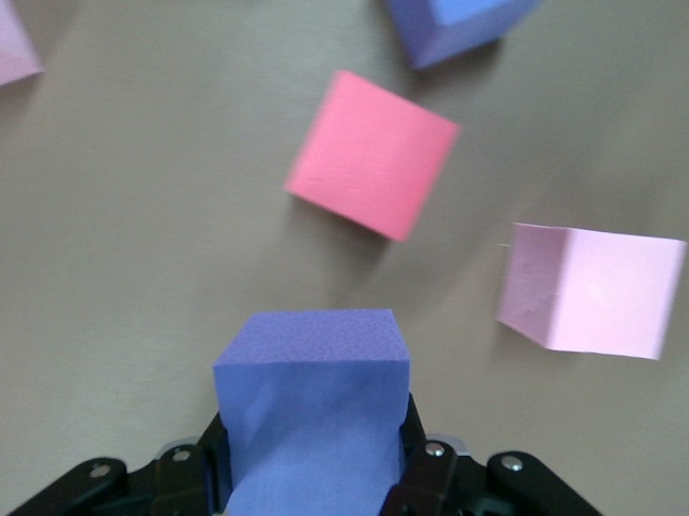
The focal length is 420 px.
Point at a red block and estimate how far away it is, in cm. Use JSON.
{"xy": [371, 154], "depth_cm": 19.1}
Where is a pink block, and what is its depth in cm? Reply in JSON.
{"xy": [591, 288], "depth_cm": 20.8}
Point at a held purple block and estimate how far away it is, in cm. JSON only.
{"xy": [312, 377], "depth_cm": 12.6}
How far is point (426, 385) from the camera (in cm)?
26.9
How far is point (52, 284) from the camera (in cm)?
24.3
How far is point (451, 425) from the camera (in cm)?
27.5
